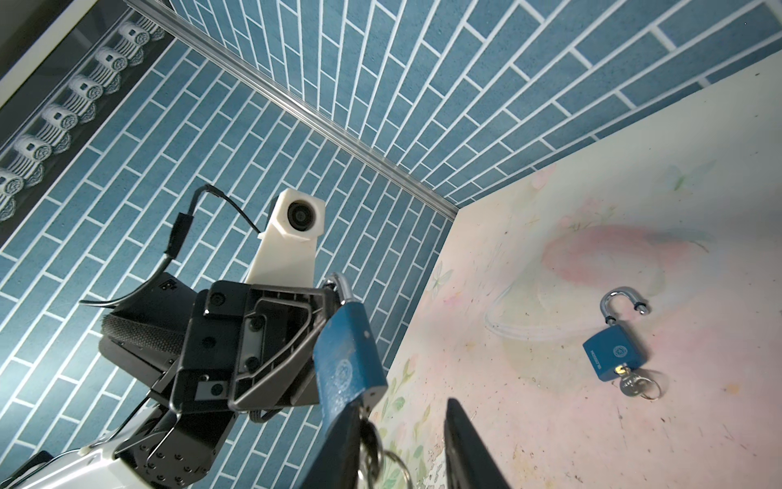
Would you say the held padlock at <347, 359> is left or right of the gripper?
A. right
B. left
B
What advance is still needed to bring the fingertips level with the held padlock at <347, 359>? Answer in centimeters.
0.9 centimeters
